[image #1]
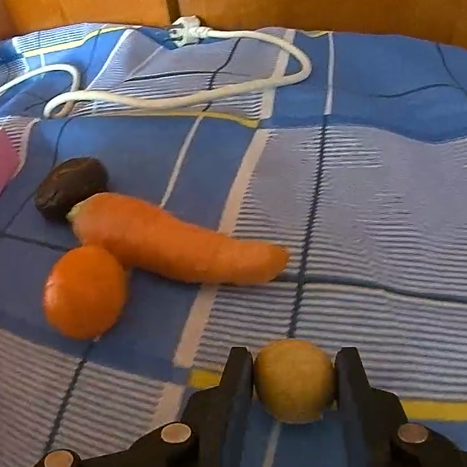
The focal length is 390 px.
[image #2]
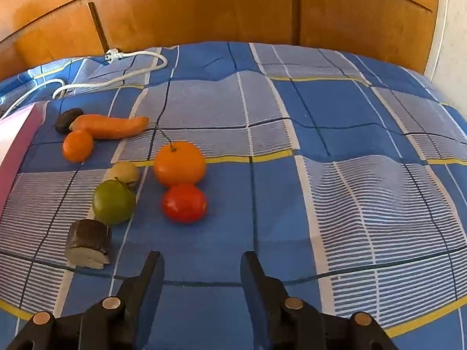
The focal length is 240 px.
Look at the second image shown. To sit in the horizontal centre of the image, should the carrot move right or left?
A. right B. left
A
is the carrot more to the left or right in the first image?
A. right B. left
B
